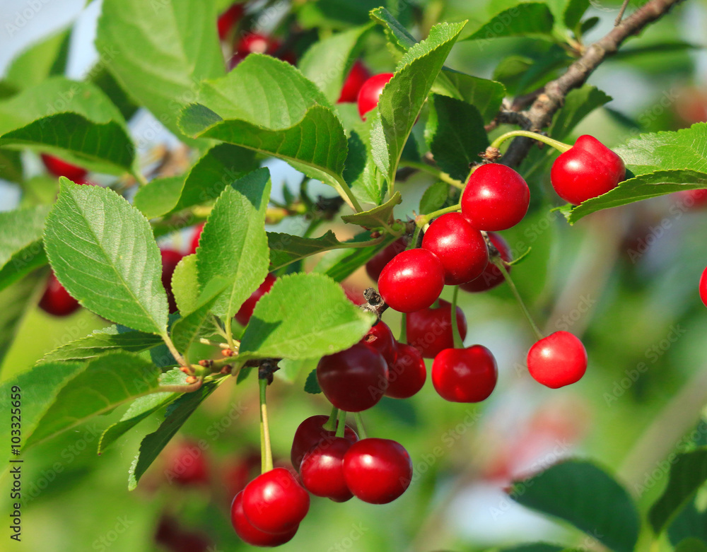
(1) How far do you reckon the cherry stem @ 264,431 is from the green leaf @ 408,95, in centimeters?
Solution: 10.3 cm.
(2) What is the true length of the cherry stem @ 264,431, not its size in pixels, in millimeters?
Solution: 27 mm.
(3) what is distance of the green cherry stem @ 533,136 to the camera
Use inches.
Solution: 10.7 in.
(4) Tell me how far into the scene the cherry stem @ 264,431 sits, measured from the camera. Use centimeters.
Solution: 26.1 cm.
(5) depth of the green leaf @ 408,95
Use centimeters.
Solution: 25.5 cm.
